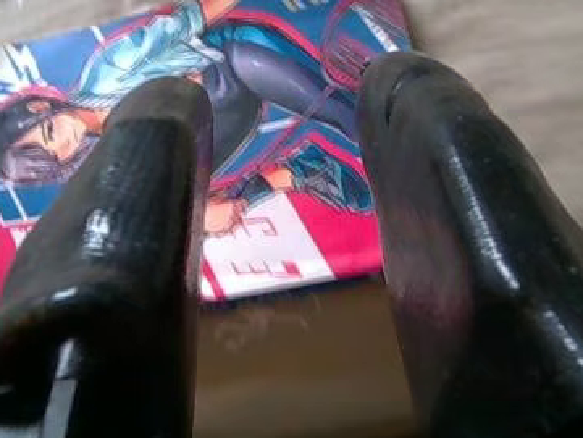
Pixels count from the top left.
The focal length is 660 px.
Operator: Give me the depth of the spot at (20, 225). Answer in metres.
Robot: Roughly 0.284 metres.
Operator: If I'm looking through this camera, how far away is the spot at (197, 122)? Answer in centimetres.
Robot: Roughly 8.2 centimetres.
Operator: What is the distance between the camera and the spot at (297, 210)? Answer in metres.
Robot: It's about 0.268 metres away.
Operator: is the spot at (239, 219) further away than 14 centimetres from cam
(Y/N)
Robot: Y.
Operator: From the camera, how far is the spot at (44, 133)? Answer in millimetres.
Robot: The camera is 302 millimetres from the spot at (44, 133).
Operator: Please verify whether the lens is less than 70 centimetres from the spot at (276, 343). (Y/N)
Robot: Y.
